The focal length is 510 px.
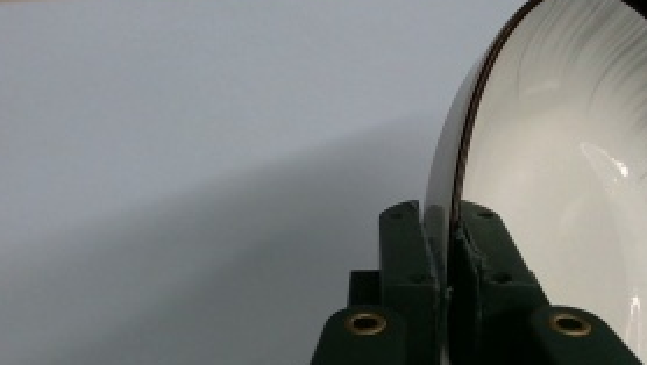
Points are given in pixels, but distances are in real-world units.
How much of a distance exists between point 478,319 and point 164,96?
239 mm

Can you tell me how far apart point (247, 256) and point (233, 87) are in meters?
0.11

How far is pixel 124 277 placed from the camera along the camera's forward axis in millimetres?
219

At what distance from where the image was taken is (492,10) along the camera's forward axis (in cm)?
47.4

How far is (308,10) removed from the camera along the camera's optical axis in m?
0.38

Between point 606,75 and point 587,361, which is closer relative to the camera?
point 587,361

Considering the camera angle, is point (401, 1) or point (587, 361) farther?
point (401, 1)

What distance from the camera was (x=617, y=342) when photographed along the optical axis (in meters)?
0.06

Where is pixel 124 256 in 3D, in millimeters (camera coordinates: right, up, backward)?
(-83, -32, -225)

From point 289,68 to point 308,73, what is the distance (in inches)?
0.48

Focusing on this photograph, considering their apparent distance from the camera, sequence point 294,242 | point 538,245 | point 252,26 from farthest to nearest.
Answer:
point 252,26 → point 294,242 → point 538,245

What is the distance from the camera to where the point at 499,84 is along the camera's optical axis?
0.16 metres

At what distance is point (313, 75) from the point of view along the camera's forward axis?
33.4 centimetres

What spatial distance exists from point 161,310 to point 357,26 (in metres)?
0.26

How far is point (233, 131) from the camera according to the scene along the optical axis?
0.28 metres

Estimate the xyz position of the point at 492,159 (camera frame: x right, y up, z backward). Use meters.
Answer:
(0.058, 0.008, -0.168)

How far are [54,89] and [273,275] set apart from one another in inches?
5.48

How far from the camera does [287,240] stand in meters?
0.25

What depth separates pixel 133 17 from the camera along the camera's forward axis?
0.31 meters

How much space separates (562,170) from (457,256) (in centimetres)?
11.4

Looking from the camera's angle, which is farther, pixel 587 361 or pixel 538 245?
pixel 538 245

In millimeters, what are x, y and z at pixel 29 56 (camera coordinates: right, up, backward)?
(-143, 61, -273)

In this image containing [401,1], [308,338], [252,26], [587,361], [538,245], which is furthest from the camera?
[401,1]
